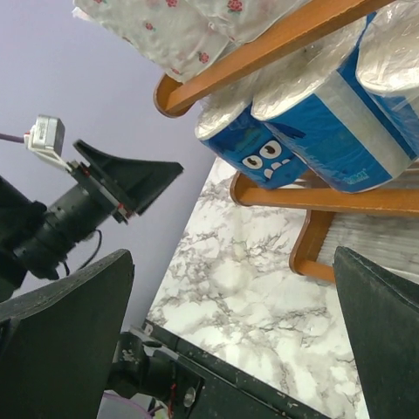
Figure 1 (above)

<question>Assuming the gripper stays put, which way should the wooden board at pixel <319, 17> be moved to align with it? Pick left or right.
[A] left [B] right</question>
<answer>A</answer>
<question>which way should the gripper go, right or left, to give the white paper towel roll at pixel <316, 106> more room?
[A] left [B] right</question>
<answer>A</answer>
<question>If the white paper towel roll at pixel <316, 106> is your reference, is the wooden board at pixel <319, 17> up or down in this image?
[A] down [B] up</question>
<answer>B</answer>
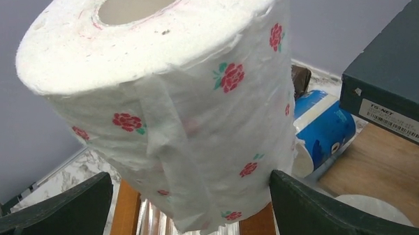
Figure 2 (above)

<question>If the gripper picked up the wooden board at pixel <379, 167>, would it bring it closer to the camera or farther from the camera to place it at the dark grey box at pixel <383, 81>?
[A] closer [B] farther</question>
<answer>A</answer>
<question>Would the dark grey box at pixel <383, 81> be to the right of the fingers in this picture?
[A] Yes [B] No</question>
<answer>A</answer>
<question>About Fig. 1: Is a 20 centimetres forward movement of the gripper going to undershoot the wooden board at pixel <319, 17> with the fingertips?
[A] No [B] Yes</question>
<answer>A</answer>
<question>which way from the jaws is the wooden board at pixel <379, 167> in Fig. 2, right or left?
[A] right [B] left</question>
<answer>A</answer>
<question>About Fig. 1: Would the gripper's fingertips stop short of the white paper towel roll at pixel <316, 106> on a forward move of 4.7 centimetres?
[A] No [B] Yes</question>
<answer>B</answer>
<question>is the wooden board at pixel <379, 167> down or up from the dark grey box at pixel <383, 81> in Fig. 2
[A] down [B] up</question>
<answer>A</answer>
